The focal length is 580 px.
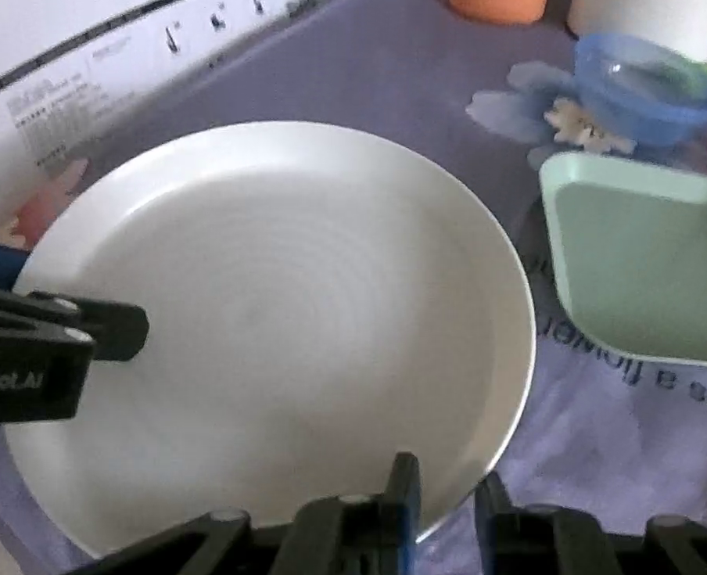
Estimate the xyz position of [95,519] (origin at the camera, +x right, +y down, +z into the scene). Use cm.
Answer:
(-7.6, 6.3, 14.5)

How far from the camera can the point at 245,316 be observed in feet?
0.64

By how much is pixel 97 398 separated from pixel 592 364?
191mm

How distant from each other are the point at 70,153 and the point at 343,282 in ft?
0.93

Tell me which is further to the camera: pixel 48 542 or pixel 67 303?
pixel 48 542

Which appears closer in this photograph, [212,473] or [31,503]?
[212,473]

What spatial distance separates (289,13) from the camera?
1.647 ft

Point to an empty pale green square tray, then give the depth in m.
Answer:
(665,274), 0.260 m

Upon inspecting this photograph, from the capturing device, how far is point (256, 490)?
0.16 meters

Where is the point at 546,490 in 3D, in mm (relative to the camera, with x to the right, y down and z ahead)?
(68, 73, 191)

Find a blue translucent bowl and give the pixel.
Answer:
[645, 91]

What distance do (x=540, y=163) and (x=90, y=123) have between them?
0.31 meters

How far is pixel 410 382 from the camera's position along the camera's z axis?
0.17 meters

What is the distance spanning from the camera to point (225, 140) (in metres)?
0.21

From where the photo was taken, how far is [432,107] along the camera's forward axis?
0.36 meters

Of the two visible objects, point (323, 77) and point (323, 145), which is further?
point (323, 77)

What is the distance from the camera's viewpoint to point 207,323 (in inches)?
7.56

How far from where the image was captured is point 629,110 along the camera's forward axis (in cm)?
30.7

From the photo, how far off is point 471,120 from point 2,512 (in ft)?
1.07
